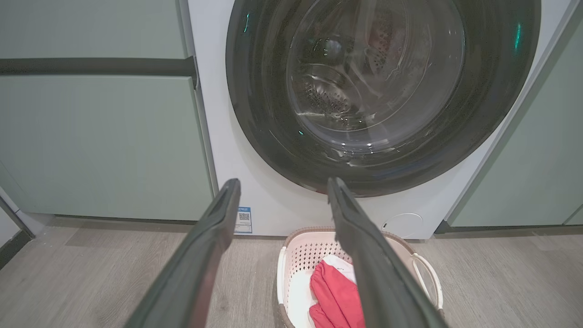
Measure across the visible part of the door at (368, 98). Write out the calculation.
Actual span ≈ 47.8 cm
Edges: (231, 98), (513, 98)
Span in pixels = 513 - 231 = 282 px
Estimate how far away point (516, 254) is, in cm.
66.6
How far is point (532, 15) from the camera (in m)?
0.294
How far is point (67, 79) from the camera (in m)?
0.391
